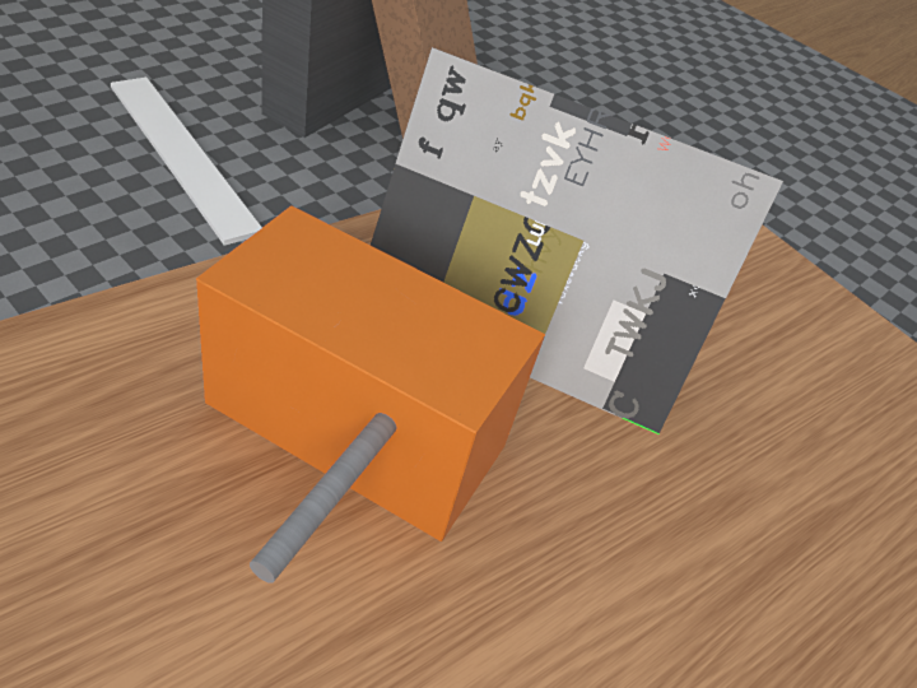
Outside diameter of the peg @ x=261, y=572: 0.8 cm
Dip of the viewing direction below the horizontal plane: 45°
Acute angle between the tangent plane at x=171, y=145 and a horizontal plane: 0°
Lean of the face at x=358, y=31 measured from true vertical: 0°
